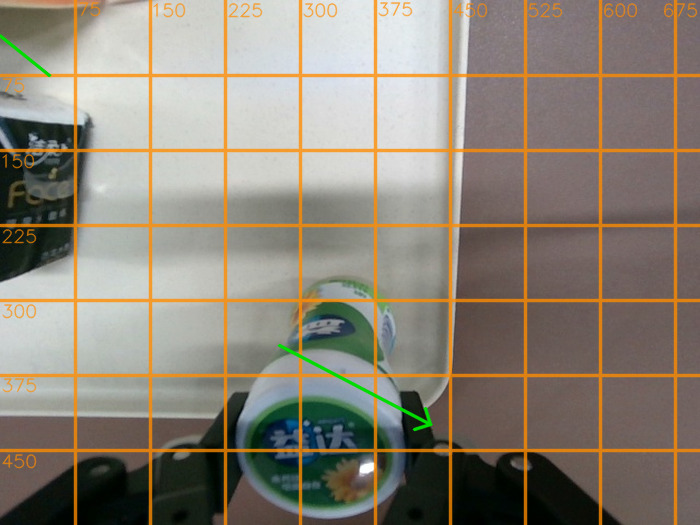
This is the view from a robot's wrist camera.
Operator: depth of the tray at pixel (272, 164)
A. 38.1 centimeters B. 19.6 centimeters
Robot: B
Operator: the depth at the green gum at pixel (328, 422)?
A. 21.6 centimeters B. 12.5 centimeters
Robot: B
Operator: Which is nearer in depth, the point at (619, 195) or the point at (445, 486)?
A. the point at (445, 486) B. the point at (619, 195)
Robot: A
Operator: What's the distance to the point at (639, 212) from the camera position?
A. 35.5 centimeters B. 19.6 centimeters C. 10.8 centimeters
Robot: B
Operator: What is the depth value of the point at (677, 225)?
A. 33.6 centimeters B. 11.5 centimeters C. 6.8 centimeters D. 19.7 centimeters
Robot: D
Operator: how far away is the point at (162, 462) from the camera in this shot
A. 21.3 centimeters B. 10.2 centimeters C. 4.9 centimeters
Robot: B
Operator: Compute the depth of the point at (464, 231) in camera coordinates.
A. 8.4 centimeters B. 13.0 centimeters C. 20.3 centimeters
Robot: C
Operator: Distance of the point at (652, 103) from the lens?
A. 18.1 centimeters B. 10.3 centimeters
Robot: A
